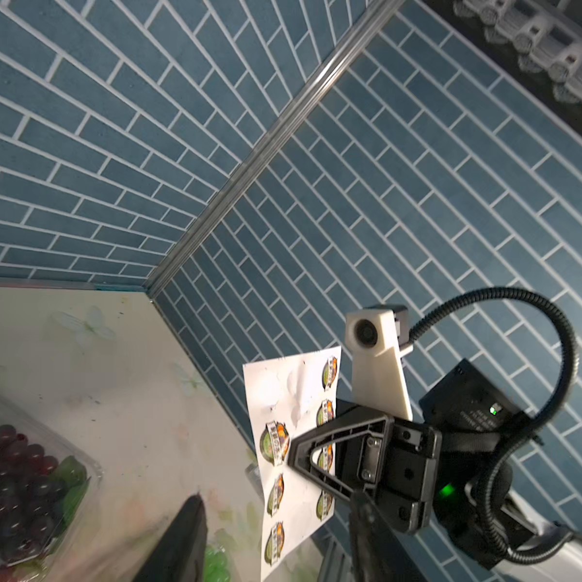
Question: Forward distance along the gripper's pointing direction, fingertips to the sticker sheet @ (288, 384)? [mm]
Answer: 100

Question: Sideways distance, fingertips to the sticker sheet @ (288, 384)? [mm]
Answer: right: 7

